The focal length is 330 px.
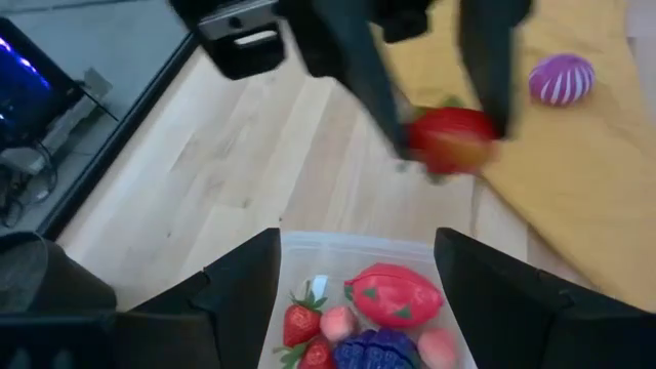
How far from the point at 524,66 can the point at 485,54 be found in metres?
0.363

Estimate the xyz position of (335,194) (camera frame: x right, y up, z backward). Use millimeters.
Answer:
(6, -8, -359)

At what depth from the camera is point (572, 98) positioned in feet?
1.070

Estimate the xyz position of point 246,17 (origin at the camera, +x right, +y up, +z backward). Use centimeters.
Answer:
(-3.6, 7.2, -14.0)

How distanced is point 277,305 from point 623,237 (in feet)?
0.963

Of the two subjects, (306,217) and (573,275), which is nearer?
(573,275)

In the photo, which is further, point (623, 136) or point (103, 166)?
point (103, 166)

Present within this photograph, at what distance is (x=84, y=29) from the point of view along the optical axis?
2837 mm

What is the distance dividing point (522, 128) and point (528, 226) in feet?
0.356

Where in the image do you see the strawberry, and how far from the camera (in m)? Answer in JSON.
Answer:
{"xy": [450, 138], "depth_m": 0.085}

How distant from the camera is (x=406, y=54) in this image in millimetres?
445

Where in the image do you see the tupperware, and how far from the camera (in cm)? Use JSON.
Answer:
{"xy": [289, 246], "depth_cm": 28.8}

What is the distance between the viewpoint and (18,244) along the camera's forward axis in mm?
295

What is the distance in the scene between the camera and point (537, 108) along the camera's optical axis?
347mm

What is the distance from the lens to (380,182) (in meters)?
0.352

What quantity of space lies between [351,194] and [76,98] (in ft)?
7.960

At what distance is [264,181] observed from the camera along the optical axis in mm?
393

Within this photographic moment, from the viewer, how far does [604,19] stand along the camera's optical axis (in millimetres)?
391

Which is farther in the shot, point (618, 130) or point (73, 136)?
point (73, 136)
